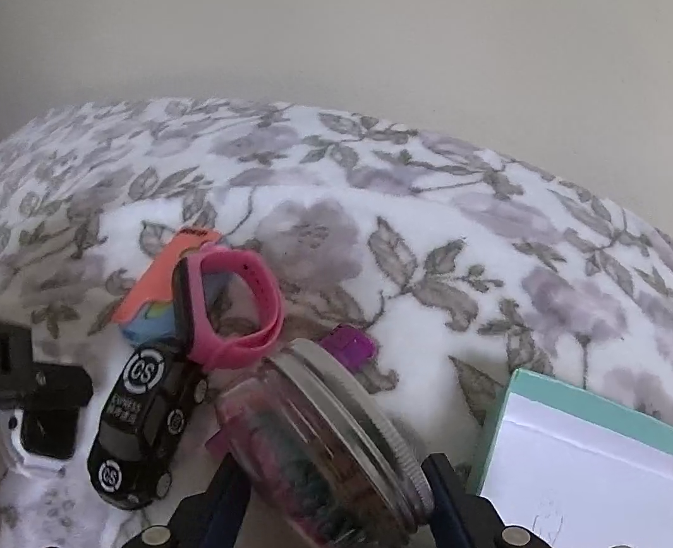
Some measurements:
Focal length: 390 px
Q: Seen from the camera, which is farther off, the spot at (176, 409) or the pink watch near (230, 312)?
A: pink watch near (230, 312)
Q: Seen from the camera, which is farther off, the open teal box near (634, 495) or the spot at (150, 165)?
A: spot at (150, 165)
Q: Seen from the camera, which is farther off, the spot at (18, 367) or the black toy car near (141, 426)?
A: black toy car near (141, 426)
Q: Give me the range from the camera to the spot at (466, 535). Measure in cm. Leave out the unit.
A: 6.4
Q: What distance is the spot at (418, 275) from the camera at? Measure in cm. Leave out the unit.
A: 20.1
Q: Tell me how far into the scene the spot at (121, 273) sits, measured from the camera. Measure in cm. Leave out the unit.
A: 21.2
